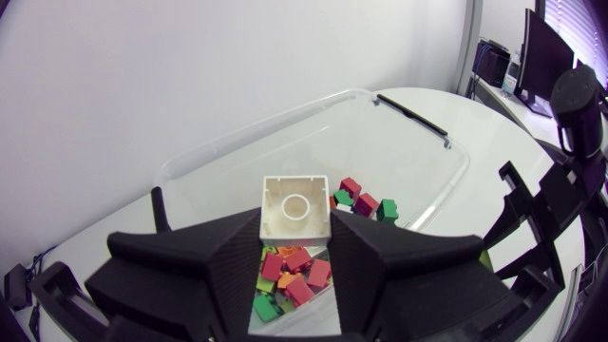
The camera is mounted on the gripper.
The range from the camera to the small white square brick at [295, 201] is 9.5 centimeters.
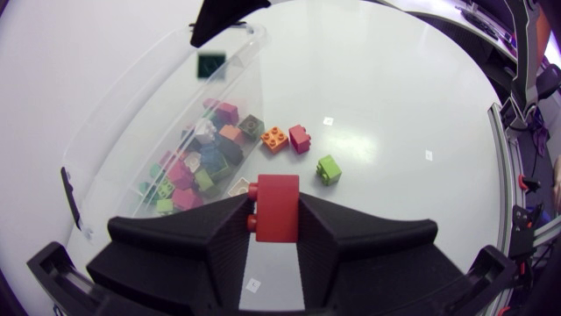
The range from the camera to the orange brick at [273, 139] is 30.1 centimeters.
